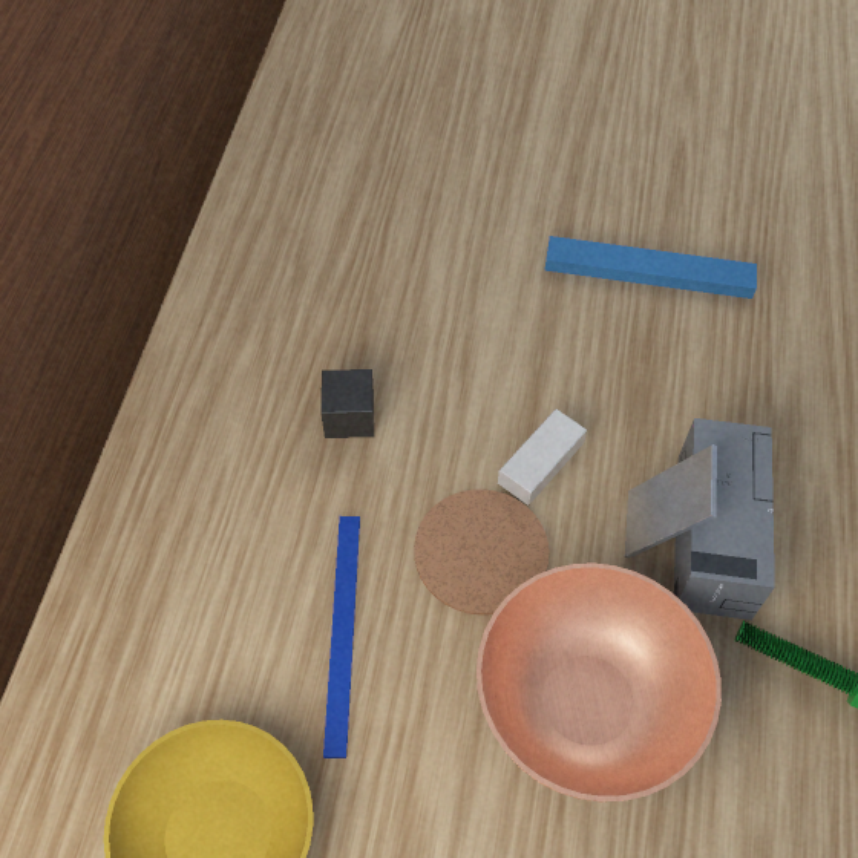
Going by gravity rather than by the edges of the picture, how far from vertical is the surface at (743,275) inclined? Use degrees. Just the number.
90
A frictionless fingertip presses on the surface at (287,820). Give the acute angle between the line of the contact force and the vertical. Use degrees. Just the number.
44
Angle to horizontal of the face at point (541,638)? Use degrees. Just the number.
40
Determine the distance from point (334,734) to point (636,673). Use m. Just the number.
0.197
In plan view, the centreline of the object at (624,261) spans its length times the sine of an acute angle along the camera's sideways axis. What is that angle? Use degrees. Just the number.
81
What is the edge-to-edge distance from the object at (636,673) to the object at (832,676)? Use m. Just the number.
0.041
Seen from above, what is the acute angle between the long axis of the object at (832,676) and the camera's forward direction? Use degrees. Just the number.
63
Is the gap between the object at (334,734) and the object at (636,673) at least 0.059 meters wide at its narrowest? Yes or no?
yes
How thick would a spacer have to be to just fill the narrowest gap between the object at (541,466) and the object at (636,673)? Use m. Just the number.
0.076
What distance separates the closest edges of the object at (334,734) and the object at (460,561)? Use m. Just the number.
0.038
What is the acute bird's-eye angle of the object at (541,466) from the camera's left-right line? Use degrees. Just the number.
50
